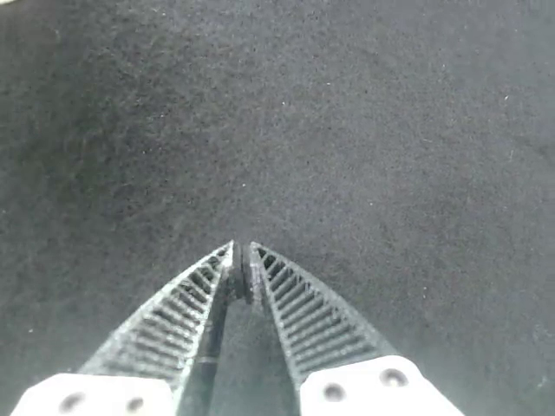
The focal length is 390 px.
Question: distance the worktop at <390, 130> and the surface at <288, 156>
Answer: approximately 51mm

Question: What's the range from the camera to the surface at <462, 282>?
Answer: approximately 174mm

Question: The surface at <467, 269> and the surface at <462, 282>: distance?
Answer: approximately 7mm

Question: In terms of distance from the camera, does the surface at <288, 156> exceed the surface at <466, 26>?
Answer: nope

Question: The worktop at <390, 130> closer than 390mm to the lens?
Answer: yep

